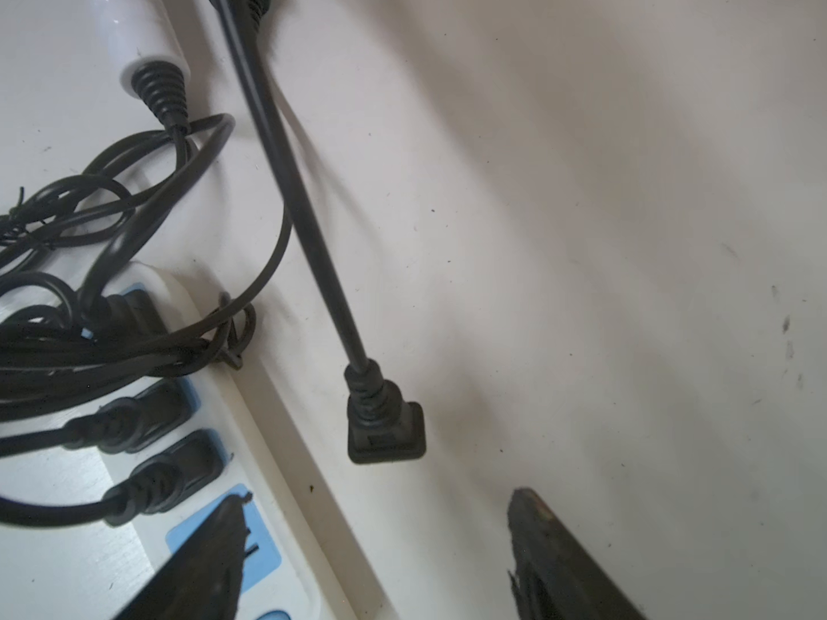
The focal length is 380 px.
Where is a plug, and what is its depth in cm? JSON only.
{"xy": [164, 481], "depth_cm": 14.2}
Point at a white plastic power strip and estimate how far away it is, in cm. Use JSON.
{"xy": [293, 608], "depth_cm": 14.9}
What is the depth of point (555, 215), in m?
0.22
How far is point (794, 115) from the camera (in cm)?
25.7
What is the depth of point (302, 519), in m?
0.17
